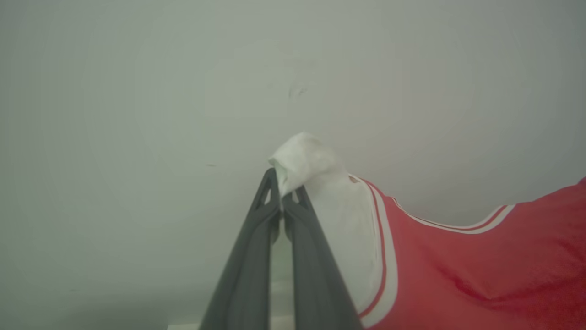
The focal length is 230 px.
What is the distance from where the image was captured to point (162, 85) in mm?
258

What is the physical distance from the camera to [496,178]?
328mm

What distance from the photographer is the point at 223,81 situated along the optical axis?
0.259 m

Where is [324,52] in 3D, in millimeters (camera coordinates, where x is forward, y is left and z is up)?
(251, -37, 120)

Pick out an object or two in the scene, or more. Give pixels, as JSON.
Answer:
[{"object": "garment", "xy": [458, 270]}]

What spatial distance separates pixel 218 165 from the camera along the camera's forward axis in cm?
30.2

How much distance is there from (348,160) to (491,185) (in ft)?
0.770

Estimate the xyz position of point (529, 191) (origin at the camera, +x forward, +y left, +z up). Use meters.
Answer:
(0.342, -0.387, -0.054)

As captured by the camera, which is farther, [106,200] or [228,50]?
[106,200]

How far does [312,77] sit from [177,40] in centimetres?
15.4

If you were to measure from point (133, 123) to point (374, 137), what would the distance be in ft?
1.007

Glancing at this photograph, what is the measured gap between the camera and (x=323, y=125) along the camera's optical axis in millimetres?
285

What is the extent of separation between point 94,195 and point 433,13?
0.498 metres

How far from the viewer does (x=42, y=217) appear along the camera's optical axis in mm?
325

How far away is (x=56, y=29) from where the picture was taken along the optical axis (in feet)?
0.745

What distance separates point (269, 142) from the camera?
0.292 m

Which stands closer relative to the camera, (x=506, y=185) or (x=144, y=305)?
(x=506, y=185)
